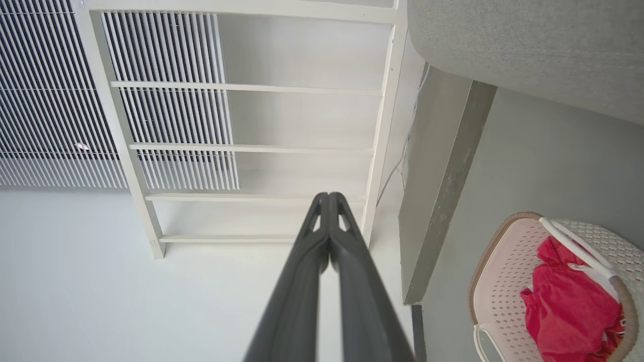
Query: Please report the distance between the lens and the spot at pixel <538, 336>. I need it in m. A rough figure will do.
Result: Around 0.41 meters
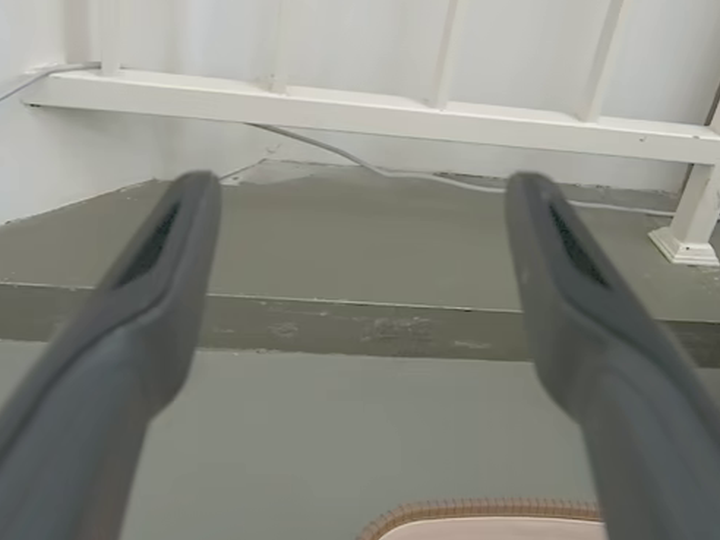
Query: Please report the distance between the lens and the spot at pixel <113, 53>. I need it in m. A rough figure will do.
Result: Around 0.75 meters
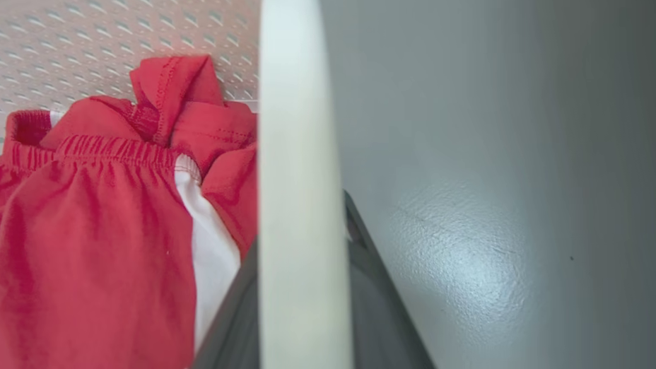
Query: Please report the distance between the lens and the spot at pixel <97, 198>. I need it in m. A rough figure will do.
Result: Around 0.12 meters
